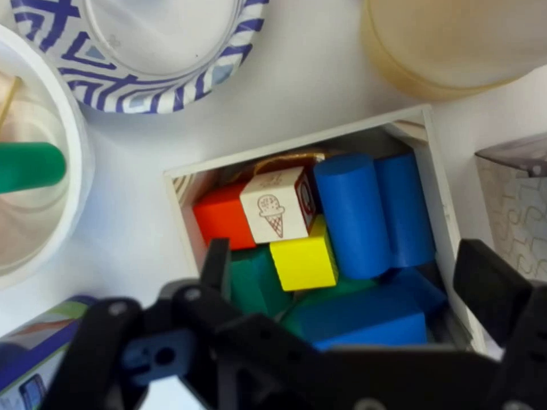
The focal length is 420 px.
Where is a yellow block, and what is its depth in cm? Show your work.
Location: (304, 261)
Opposite edges: (274, 263), (331, 249)
Size in the image = sqrt((331 - 274)^2 + (263 - 249)^2) = 59 px
True size ≈ 3.1 cm
Distance from the camera = focal length * true size / size in the image = 420 * 3.1 / 59 = 22.1 cm
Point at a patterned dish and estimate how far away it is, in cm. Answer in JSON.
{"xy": [114, 87], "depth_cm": 24.5}
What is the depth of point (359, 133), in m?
0.25
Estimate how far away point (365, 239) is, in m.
0.20
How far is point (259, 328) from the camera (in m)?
0.09
